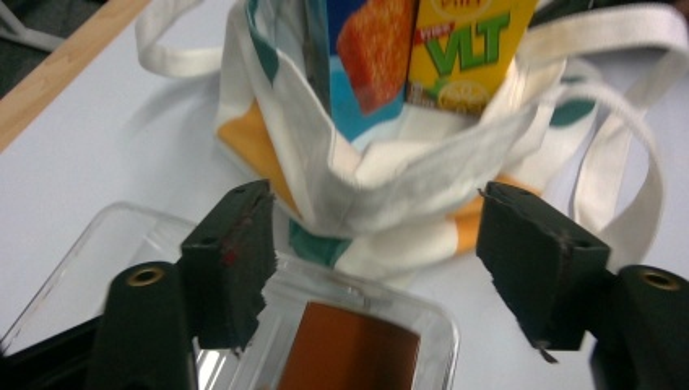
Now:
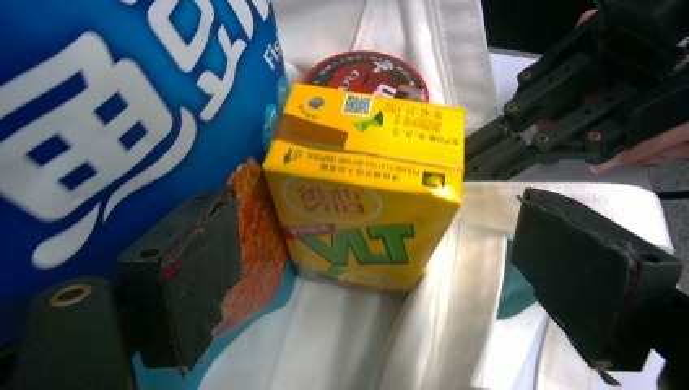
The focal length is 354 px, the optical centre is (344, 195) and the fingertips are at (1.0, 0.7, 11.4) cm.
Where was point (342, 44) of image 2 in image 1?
out of view
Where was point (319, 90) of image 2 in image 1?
out of view
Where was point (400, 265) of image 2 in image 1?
[491, 65]
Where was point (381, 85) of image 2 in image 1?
out of view
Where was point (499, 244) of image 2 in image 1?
[560, 66]
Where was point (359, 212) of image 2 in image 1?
[476, 4]
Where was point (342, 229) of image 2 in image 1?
[458, 28]
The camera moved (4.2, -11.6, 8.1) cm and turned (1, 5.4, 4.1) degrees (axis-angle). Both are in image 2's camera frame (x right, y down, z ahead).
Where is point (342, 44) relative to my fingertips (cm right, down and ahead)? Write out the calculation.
Same point in image 1: out of view, so can't triangulate
Estimated depth ≈ 22.0 cm
Right of the camera = (x - centre x) × depth / focal length = (342 - 344) × 22.0 / 354 = -0.1 cm
Down from the camera = (y - centre y) × depth / focal length = (44 - 195) × 22.0 / 354 = -9.4 cm
From the fingertips = (right, down, depth) - fingertips = (-0.1, -9.4, 22.0) - (1.0, 0.7, 11.4) = (-1.1, -10.1, 10.6) cm
Between the fingers? no
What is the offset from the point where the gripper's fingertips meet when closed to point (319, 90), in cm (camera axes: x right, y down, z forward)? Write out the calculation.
Same point in image 1: out of view, so can't triangulate
Estimated depth ≈ 12.9 cm
Right of the camera = (x - centre x) × depth / focal length = (319 - 344) × 12.9 / 354 = -0.9 cm
Down from the camera = (y - centre y) × depth / focal length = (90 - 195) × 12.9 / 354 = -3.8 cm
From the fingertips = (right, down, depth) - fingertips = (-0.9, -3.8, 12.9) - (1.0, 0.7, 11.4) = (-1.9, -4.5, 1.5) cm
Between the fingers? no
